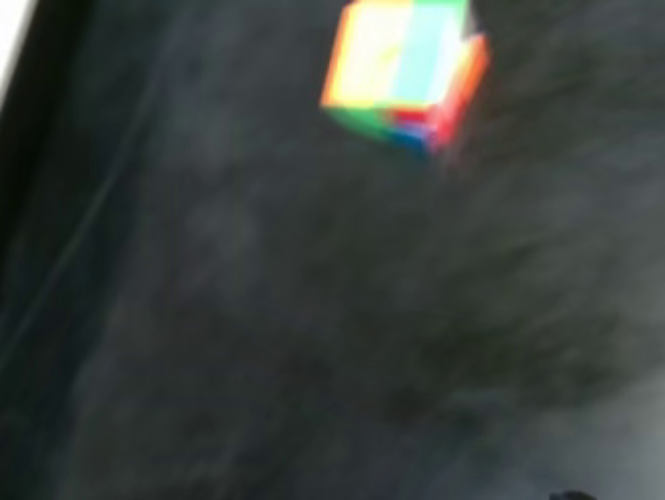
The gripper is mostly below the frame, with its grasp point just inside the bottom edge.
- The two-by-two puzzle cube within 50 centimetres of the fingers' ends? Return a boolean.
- true
